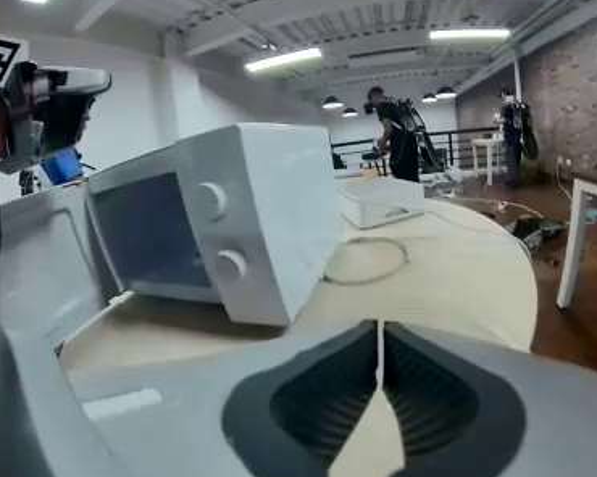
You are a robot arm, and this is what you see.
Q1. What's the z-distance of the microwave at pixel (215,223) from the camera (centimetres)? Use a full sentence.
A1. The microwave at pixel (215,223) has a depth from the camera of 26.6 cm.

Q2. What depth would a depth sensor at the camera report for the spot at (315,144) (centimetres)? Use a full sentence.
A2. The spot at (315,144) lies at roughly 37.7 cm from the camera.

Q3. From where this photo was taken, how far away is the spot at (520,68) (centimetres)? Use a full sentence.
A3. The camera is separated from the spot at (520,68) by 226.0 cm.

